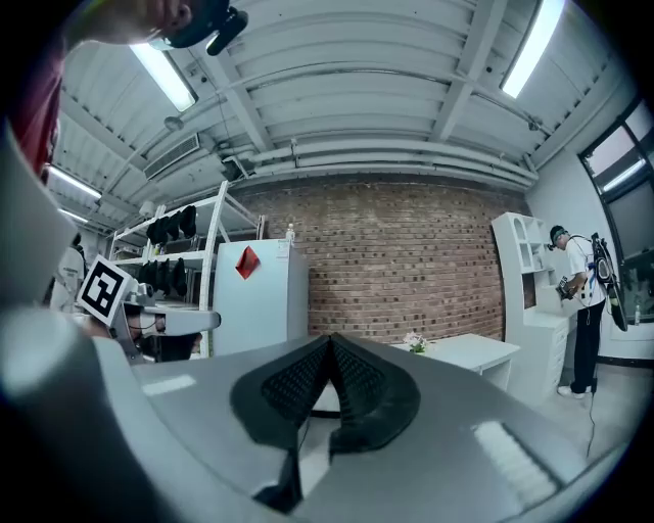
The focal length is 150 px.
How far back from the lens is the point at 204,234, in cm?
156 centimetres
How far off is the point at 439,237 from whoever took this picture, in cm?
134 centimetres
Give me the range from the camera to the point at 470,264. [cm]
124 centimetres
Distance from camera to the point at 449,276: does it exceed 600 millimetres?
Yes
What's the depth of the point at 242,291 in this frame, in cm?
81 centimetres
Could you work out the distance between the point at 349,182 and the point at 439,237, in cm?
111 centimetres
